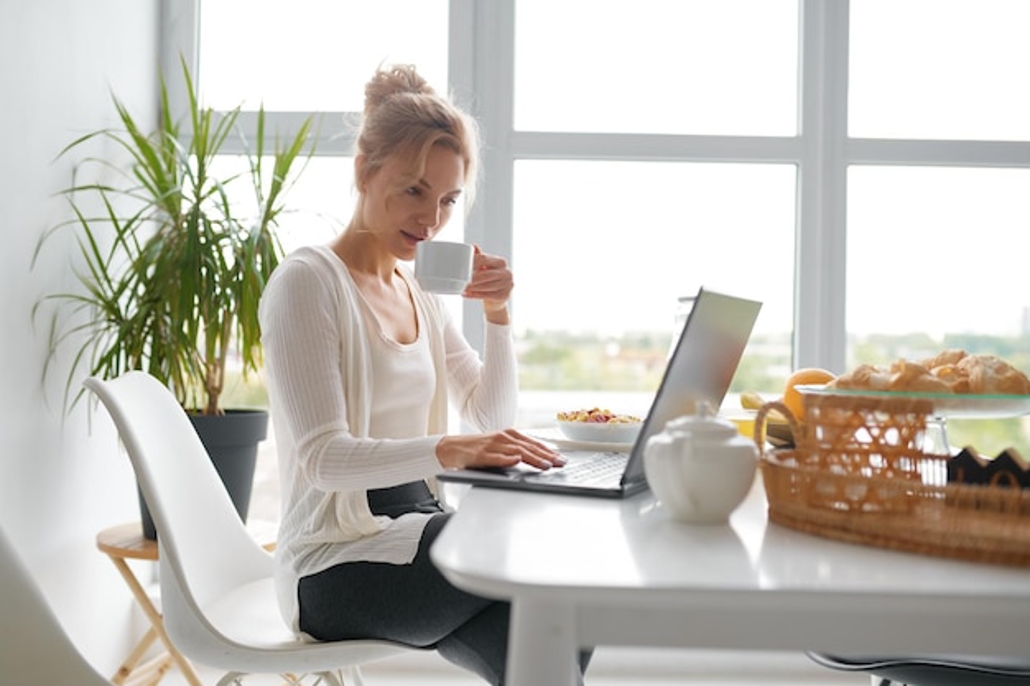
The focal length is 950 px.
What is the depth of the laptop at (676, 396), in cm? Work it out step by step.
Opposite edges: (498, 488), (757, 300)
Real span ≈ 39.2 cm
Span in pixels = sqrt((757 - 498)^2 + (488 - 300)^2) = 320 px
Depth = focal length * real span / span in pixels = 950 * 39.2 / 320 = 116.4 cm
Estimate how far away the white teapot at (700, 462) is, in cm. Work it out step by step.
Opposite edges: (650, 437), (734, 511)
Real span ≈ 10.9 cm
Span in pixels = sqrt((734 - 650)^2 + (511 - 437)^2) = 112 px
Depth = focal length * real span / span in pixels = 950 * 10.9 / 112 = 92.5 cm
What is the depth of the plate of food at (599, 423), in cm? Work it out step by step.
Opposite edges: (556, 419), (641, 425)
Real span ≈ 13.9 cm
Span in pixels = sqrt((641 - 556)^2 + (425 - 419)^2) = 85 px
Depth = focal length * real span / span in pixels = 950 * 13.9 / 85 = 155.4 cm
